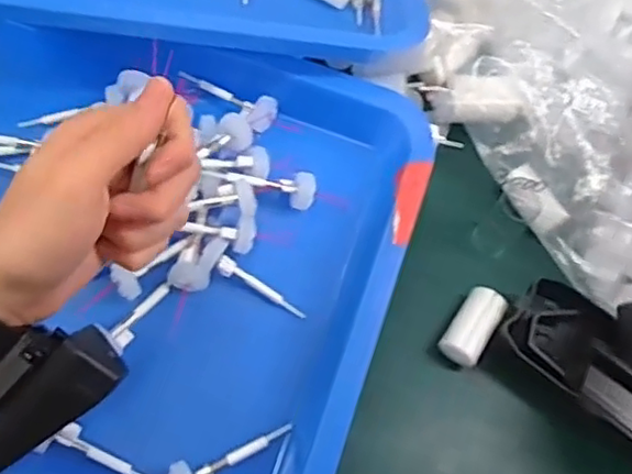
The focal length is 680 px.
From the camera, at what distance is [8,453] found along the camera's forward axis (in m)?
0.286

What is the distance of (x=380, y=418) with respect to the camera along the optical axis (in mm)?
374

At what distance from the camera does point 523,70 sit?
40.3 cm

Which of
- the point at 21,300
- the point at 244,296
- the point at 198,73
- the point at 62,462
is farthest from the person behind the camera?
the point at 198,73

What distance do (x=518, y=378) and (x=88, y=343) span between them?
9.06 inches

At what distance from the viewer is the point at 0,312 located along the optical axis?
26.5 centimetres

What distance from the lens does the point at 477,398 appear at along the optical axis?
38.2 cm

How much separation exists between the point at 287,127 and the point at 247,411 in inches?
6.36

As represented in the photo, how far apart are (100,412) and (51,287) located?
0.094 meters

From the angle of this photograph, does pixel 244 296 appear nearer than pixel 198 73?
Yes

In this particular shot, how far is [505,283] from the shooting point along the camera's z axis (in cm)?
40.5

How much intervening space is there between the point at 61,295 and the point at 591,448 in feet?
0.920

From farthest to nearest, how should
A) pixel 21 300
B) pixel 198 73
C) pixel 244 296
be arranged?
pixel 198 73, pixel 244 296, pixel 21 300

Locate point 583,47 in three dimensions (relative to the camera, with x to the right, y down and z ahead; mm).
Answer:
(184, -132, 475)

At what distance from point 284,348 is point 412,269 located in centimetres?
9.4

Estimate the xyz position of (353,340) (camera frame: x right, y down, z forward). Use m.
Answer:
(0.018, 0.050, 0.339)

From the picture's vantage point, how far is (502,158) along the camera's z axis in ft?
1.366

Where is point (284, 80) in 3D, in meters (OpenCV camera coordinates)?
(-0.020, -0.095, 0.403)

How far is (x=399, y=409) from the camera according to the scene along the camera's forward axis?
0.377 m

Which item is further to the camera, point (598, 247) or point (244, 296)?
point (598, 247)

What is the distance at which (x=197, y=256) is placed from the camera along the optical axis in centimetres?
35.7

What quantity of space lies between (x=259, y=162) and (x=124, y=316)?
0.111m
